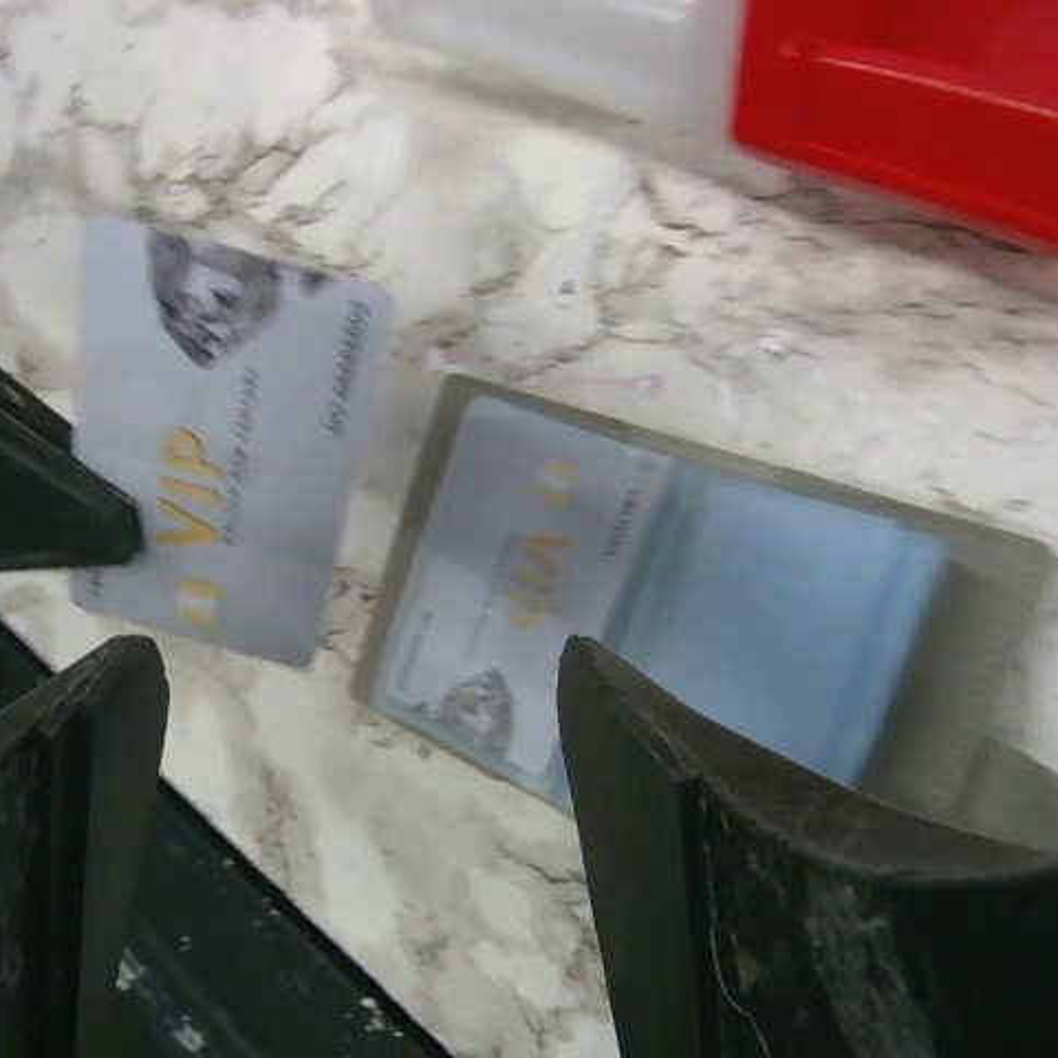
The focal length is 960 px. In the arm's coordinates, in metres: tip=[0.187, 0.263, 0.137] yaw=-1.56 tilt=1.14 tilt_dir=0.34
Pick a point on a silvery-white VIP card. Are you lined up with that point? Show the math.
Silvery-white VIP card: pixel (232, 342)
Spot straight below the gripper: (648, 667)
Offset right in the image: about -0.022 m
Offset up in the image: about 0.054 m
Image right, in the arm's axes = (cos(yaw), sin(yaw)) = (cos(-1.56), sin(-1.56)) = (0.011, -1.000)
Image up, in the arm's axes = (-sin(yaw), cos(yaw)) = (1.000, 0.011)
Move = offset right * image right + offset up * image up = -0.022 * (0.011, -1.000) + 0.054 * (1.000, 0.011) = (0.054, 0.023) m
Target = tip + move = (0.187, 0.263) + (0.054, 0.023) = (0.241, 0.286) m
Distance to move = sqrt(0.054^2 + 0.023^2) = 0.059 m
Lined up (within 0.02 m)? 0.059 >= 0.02, so no
